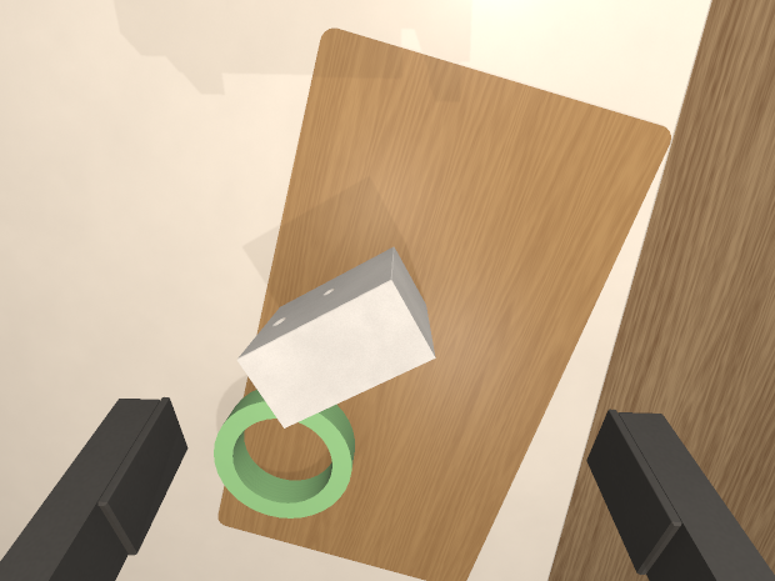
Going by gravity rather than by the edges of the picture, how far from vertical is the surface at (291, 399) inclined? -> About 90°.
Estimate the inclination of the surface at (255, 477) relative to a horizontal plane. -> About 90°.
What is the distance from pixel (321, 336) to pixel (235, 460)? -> About 0.170 metres.
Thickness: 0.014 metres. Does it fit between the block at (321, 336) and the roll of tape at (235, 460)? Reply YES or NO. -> YES.
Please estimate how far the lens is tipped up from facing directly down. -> About 18°.
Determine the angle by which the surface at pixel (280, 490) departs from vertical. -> About 0°.
